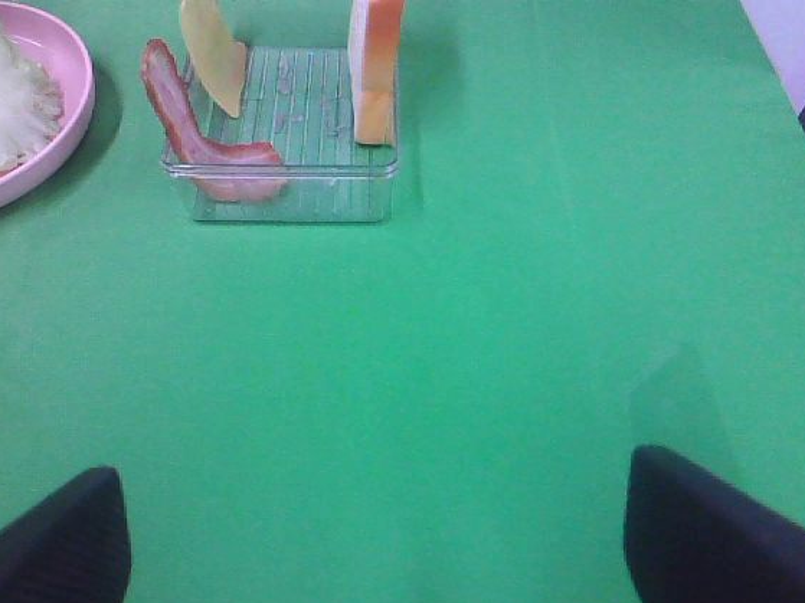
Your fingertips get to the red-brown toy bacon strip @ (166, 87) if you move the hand one hundred four millimetres left, fifty millimetres up and three hundred twenty-two millimetres forward.
